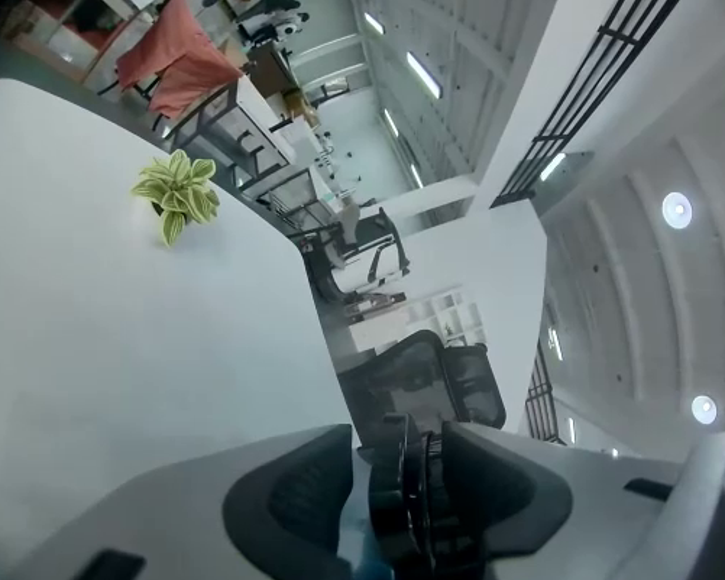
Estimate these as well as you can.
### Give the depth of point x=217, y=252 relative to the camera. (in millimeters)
281 mm

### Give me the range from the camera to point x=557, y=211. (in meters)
4.345 m

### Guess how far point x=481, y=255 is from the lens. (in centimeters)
332.5 cm

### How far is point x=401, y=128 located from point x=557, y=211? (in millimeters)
4839 mm

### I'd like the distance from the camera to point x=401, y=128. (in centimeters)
551.7 cm

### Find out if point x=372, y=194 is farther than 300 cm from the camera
yes

